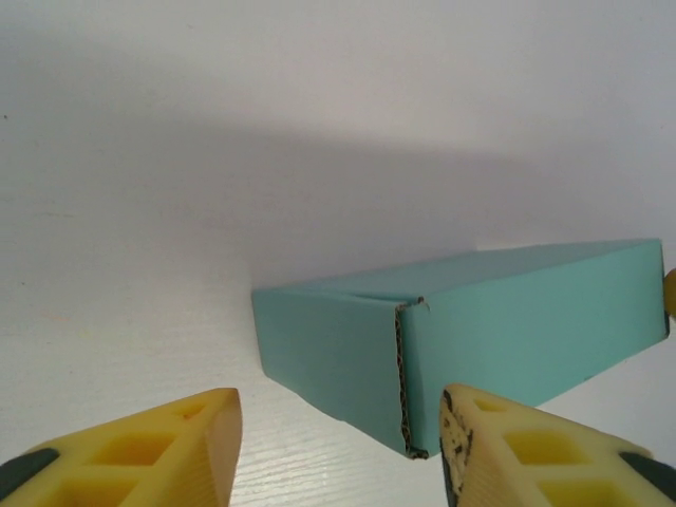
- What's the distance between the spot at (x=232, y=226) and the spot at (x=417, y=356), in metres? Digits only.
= 0.109
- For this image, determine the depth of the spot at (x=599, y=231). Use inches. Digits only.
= 13.4
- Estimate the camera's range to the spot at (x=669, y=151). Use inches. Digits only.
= 16.1
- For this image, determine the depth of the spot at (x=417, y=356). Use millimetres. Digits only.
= 107
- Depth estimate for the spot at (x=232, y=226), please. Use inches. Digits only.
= 7.2
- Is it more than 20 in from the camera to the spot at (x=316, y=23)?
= No
